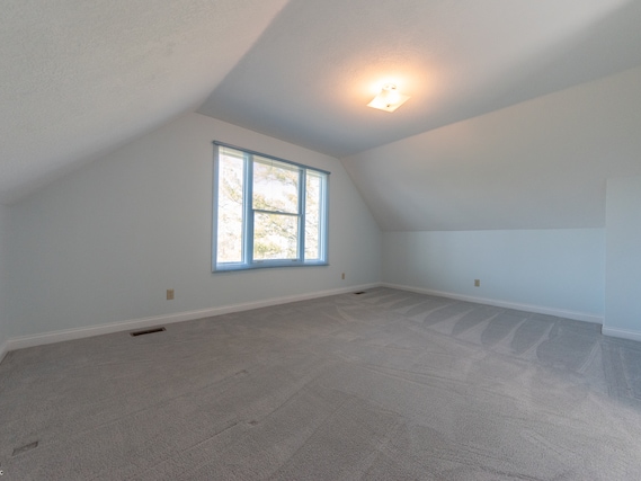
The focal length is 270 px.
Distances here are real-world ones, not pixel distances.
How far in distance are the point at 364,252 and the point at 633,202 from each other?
3580 mm

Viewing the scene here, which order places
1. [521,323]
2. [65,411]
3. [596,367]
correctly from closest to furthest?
1. [65,411]
2. [596,367]
3. [521,323]

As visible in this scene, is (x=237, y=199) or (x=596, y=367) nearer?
(x=596, y=367)

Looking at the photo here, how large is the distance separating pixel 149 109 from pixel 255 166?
1.69 m

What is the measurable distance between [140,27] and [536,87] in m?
2.98

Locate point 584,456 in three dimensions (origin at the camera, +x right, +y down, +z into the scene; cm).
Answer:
(118, 96, 117)

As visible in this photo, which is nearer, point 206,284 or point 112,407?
point 112,407

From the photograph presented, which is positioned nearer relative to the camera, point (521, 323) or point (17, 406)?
point (17, 406)

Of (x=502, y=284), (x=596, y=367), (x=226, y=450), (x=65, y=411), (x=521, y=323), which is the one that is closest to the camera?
(x=226, y=450)

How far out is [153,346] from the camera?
2.38 m

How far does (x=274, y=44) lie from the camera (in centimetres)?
198

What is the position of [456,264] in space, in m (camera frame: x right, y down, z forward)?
(2.32, 0.40, 4.54)

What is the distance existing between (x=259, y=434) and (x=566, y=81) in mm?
3451

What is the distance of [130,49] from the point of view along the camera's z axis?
120 cm

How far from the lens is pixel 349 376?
1878mm

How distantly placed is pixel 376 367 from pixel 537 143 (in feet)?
9.62

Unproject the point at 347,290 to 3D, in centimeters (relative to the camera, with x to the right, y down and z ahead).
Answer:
(50, 91, 495)

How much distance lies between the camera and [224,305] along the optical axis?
346 centimetres

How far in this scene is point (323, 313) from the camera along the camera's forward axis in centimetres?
349

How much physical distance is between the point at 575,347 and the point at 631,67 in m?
2.38

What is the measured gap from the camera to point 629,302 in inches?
103

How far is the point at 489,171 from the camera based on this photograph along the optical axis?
11.4 ft

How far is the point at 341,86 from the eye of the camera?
97.7 inches
